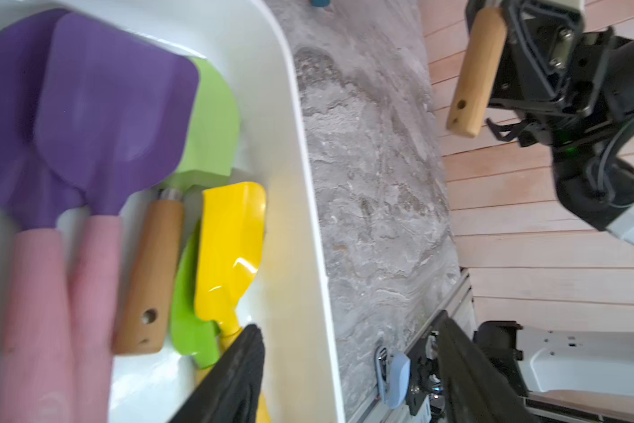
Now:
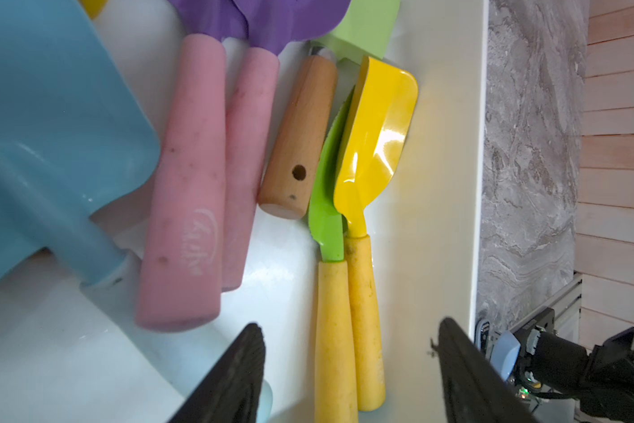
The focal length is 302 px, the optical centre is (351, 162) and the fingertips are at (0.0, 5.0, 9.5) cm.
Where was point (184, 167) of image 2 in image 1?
[24, 363]
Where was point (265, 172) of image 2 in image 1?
[119, 320]
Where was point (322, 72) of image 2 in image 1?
[167, 214]
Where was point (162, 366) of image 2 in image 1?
out of view
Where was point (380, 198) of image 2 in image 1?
[250, 290]
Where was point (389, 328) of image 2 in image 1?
[279, 401]
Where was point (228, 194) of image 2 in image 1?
[78, 362]
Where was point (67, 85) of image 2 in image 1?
out of view
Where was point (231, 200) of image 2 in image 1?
[82, 365]
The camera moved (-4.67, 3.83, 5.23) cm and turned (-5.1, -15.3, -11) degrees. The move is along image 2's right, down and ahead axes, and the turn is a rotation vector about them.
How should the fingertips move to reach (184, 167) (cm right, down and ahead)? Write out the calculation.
Match in image 1: (24, 363)
Lens distortion: small, but non-square pixels can throw off triangulation
Depth by eye ≈ 10.8 cm
Right of the camera = (x − centre x) × depth / focal length = (184 − 351) × 10.8 / 302 = -6.0 cm
Down from the camera = (y − centre y) × depth / focal length = (167 − 162) × 10.8 / 302 = 0.2 cm
From the fingertips = (right, down, depth) − fingertips = (-6.0, 0.2, 10.8) − (0.0, 5.0, 9.5) = (-6.0, -4.8, 1.3) cm
Between the fingers? no
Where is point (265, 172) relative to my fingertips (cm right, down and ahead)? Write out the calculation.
Match in image 1: (119, 320)
Lens distortion: small, but non-square pixels can throw off triangulation
Depth by eye ≈ 14.3 cm
Right of the camera = (x − centre x) × depth / focal length = (265 − 351) × 14.3 / 302 = -4.1 cm
Down from the camera = (y − centre y) × depth / focal length = (172 − 162) × 14.3 / 302 = 0.5 cm
From the fingertips = (right, down, depth) − fingertips = (-4.1, 0.5, 14.3) − (0.0, 5.0, 9.5) = (-4.1, -4.5, 4.8) cm
Between the fingers? no
